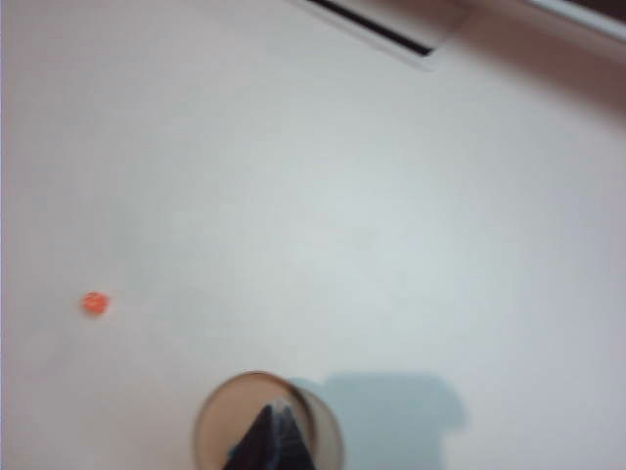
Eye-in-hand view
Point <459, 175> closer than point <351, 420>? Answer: No
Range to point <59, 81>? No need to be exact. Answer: Estimated at 42 centimetres.
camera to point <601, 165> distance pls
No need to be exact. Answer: 36 centimetres, roughly.
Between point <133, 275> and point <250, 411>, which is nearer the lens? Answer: Should be point <250, 411>.
